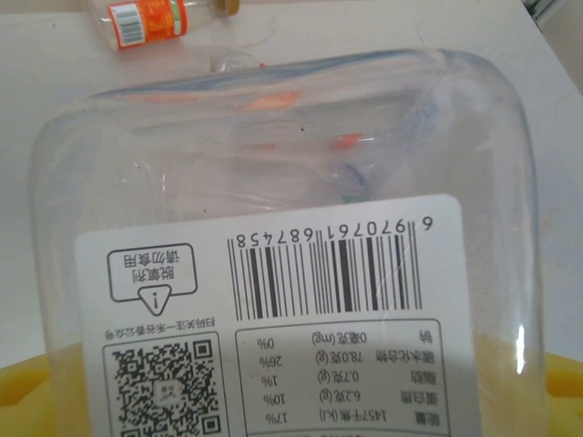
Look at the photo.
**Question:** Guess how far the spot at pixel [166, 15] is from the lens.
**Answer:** 36 cm

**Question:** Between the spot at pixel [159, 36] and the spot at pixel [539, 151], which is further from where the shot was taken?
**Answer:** the spot at pixel [539, 151]

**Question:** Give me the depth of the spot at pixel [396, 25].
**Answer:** 50 cm

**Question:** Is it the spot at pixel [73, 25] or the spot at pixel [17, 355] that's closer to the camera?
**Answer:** the spot at pixel [17, 355]

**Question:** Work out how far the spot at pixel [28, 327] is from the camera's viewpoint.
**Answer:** 28 cm

